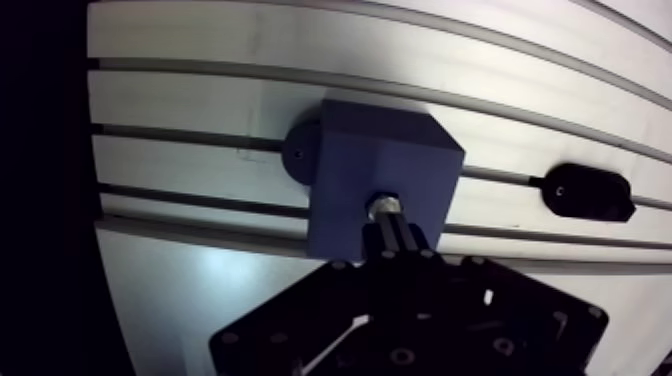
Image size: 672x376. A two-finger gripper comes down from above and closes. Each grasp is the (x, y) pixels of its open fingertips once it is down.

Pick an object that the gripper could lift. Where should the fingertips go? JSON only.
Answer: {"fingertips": [[585, 223], [599, 155]]}

